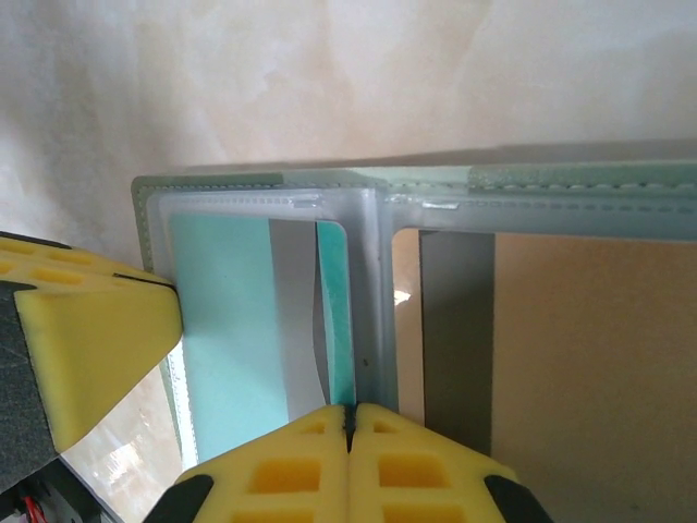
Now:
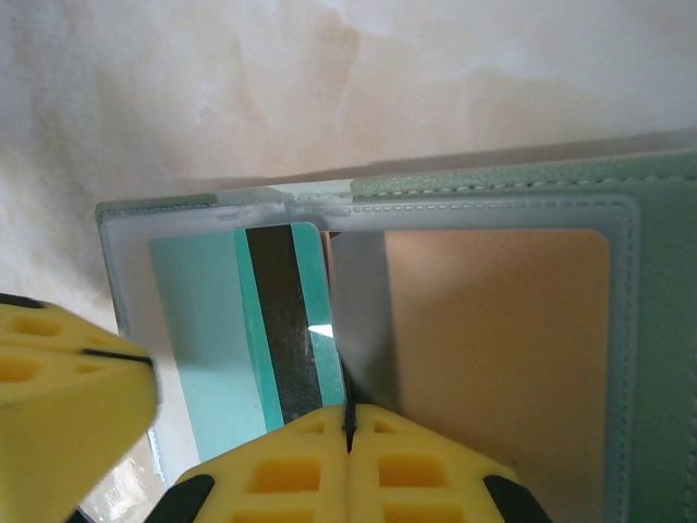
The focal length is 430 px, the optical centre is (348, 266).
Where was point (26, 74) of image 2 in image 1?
[48, 26]
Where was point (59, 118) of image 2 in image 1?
[87, 78]
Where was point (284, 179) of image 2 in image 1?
[372, 160]
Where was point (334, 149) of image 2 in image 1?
[444, 128]
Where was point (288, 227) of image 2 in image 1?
moved
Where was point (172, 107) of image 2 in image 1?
[230, 70]
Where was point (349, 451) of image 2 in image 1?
on the gripper
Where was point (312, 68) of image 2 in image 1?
[423, 27]
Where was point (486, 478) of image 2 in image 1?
on the gripper
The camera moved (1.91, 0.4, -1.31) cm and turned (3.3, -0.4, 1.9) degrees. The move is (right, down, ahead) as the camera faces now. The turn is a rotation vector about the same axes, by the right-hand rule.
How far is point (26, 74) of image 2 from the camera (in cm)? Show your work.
Same point in image 1: (48, 26)
Lens distortion: small
Corrected for the turn = (48, 26) rotated by (-3.3, 0.4, -1.9) degrees = (54, 68)
Disparity in x = 54 - 26 = 28 px
Pixels from centre = 54 - 348 = -294 px
Depth = (focal length · move right - pixels from centre · move ahead) / disparity = (430 · 1.91 - (-294) · (-1.31)) / 28 = (821.3 - 385.14) / 28 = 436.16 / 28 = 15.6 cm
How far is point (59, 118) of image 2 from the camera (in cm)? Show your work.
Same point in image 1: (87, 78)
Lens distortion: small
Corrected for the turn = (87, 78) rotated by (-3.3, 0.4, -1.9) degrees = (91, 116)
Disparity in x = 91 - 59 = 32 px
Pixels from centre = 91 - 348 = -257 px
Depth = (focal length · move right - pixels from centre · move ahead) / disparity = (430 · 1.91 - (-257) · (-1.31)) / 32 = (821.3 - 336.67) / 32 = 484.63 / 32 = 15.1 cm
